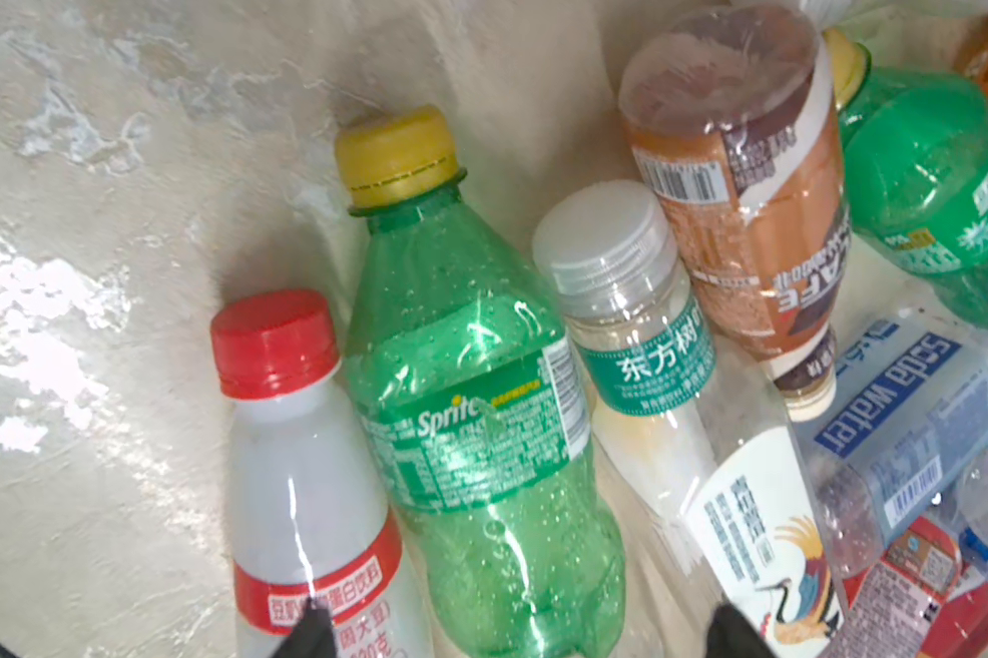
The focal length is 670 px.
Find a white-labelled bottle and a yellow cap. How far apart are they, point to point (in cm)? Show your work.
White-labelled bottle: at (307, 508), depth ~ 17.3 cm
Yellow cap: at (393, 153), depth ~ 16.2 cm
Offset in the image plane ~ 8.7 cm
Depth offset = 17.3 - 16.2 = 1.1 cm
Straight-line distance = sqrt(offset in the image plane**2 + depth offset**2) = sqrt(8.7**2 + 1.1**2) = 8.8 cm
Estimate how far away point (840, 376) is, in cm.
30.5
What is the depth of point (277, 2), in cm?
16.9
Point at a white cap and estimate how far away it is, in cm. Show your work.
Pixel: (600, 244)
Edges: (577, 193), (632, 304)
Span in pixels = sqrt((632 - 577)**2 + (304 - 193)**2) = 124 px
Actual span ~ 3.7 cm
Distance from the camera = focal length * actual span / span in pixels = 670 * 3.7 / 124 = 20.0 cm
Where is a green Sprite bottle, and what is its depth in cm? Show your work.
Pixel: (460, 366)
Edges: (363, 125), (574, 653)
Span in pixels = sqrt((574 - 363)**2 + (653 - 125)**2) = 569 px
Actual span ~ 14.8 cm
Distance from the camera = focal length * actual span / span in pixels = 670 * 14.8 / 569 = 17.4 cm
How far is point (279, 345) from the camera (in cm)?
16.6
